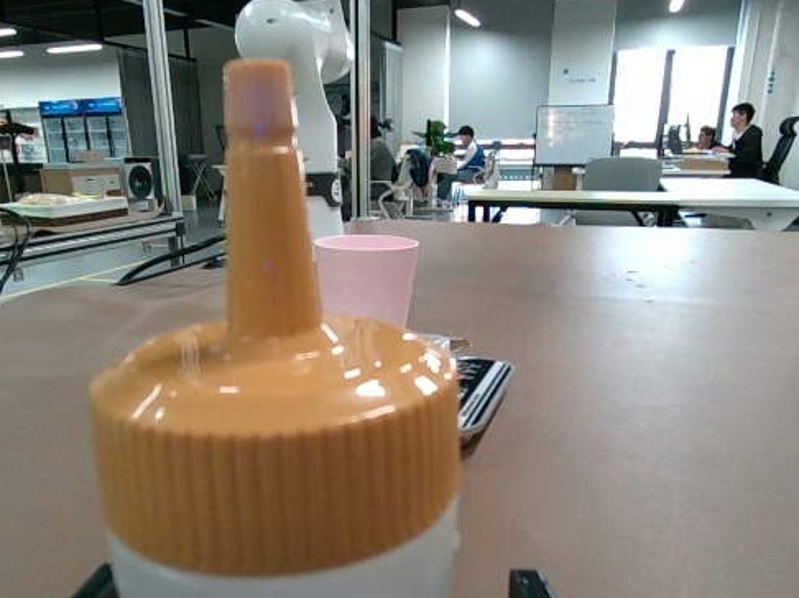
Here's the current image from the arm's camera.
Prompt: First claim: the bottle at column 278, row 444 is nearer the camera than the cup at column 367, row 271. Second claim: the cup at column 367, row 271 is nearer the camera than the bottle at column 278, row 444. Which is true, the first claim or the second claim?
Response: the first claim

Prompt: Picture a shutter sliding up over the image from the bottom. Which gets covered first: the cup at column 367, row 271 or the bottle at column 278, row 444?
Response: the bottle

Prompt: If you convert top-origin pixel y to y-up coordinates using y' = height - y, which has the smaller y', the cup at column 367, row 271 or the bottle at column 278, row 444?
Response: the bottle

